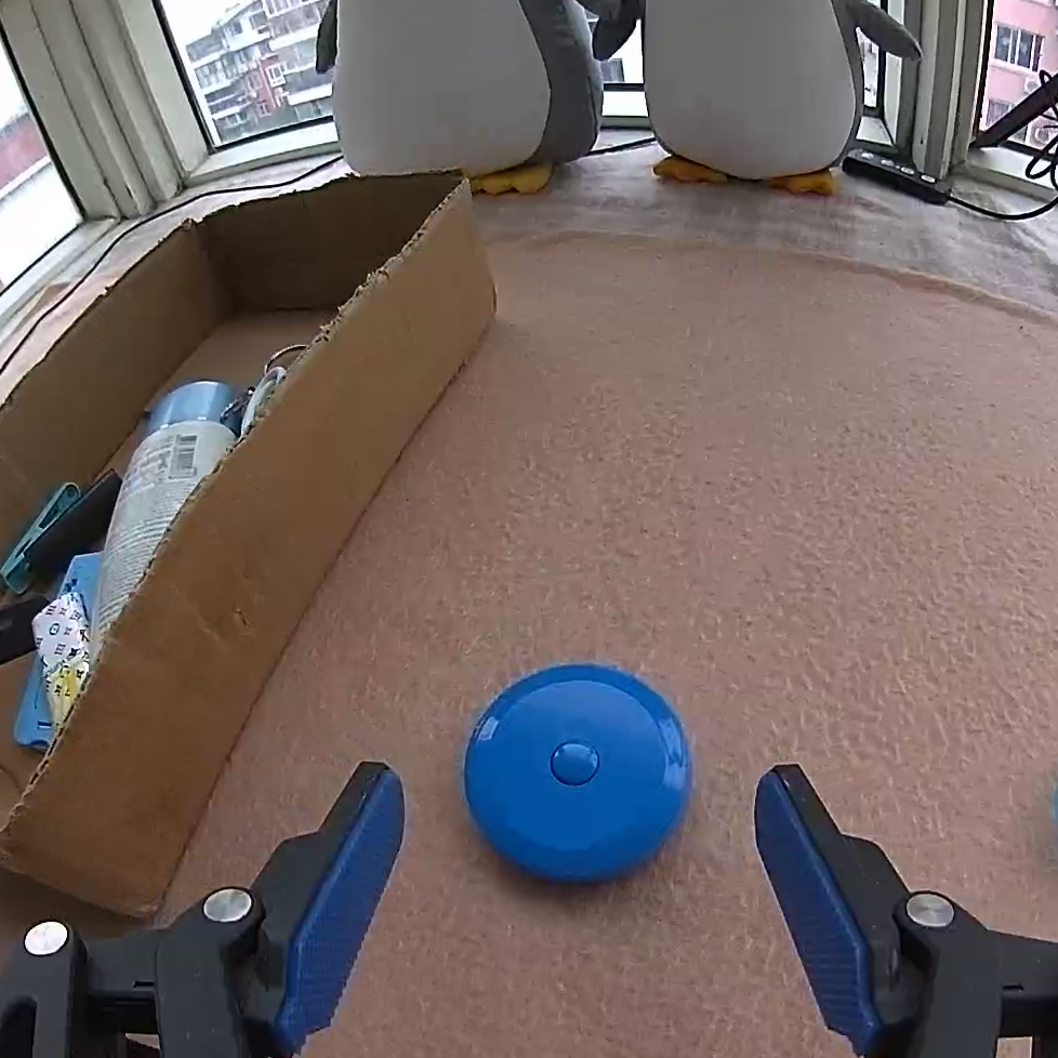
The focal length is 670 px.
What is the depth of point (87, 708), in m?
0.108
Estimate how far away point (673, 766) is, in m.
0.137
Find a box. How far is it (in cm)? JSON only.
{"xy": [77, 823], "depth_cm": 10.8}
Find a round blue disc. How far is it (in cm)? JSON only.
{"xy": [576, 759], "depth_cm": 14.1}
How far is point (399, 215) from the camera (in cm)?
23.1
